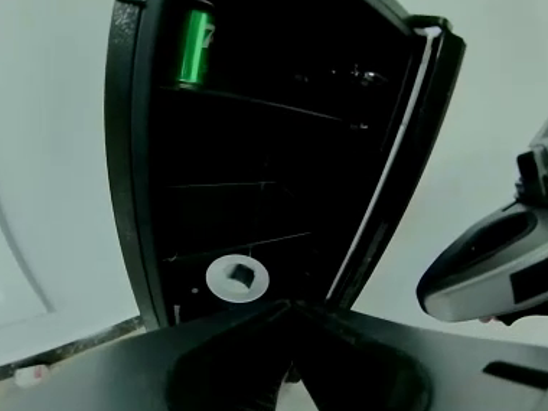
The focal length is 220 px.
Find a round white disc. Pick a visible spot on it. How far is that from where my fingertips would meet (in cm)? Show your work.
Where the fingertips would meet: pixel (300, 299), depth ≈ 11.0 cm
Round white disc: pixel (238, 277), depth ≈ 48.2 cm
Ahead = object depth - fingertip depth = 48.2 - 11.0 = 37.2 cm
Right of the fingertips ≈ -11.6 cm
Down from the fingertips ≈ 12.8 cm
Total distance = √(ahead² + right² + down²) = √(37.2² + (-11.6)² + 12.8²) = 41.0 cm
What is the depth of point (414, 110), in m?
0.280
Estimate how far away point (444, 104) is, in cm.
25.9
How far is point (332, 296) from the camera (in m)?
0.459
